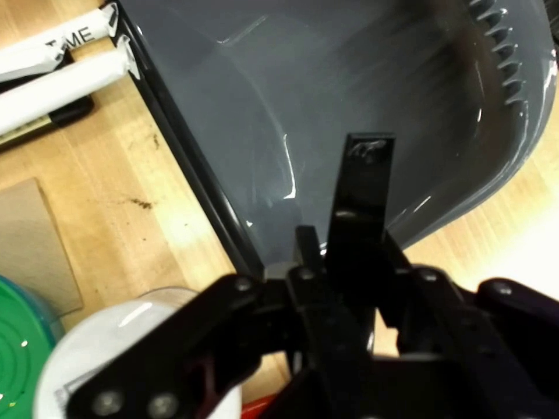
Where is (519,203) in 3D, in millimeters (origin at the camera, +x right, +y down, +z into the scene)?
(157, -4, 286)

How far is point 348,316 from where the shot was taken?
0.100 metres

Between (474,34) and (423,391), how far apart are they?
7.78 inches

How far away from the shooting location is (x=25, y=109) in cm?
22.8

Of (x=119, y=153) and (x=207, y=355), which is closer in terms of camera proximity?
(x=207, y=355)

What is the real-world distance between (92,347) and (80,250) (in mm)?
106

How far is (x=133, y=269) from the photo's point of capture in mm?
257

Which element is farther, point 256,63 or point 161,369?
point 256,63

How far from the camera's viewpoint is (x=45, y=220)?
9.87 inches

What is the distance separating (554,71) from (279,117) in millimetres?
145

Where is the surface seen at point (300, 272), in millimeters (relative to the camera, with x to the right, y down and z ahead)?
(6, 19, 128)

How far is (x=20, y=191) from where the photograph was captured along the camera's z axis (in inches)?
9.83

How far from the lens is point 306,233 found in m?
0.162

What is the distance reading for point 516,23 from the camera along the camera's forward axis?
0.692 feet

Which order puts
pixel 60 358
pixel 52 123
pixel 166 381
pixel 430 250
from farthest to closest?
pixel 430 250, pixel 52 123, pixel 60 358, pixel 166 381

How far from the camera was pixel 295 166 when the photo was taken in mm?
263

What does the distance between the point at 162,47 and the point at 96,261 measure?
138mm

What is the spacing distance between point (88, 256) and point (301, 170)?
140 mm

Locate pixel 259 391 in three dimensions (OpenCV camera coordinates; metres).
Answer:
(-0.012, 0.109, 0.255)

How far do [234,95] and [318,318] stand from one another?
196 millimetres

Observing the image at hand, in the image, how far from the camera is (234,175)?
0.261m

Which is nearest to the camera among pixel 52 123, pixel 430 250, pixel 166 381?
pixel 166 381

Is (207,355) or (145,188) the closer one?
(207,355)
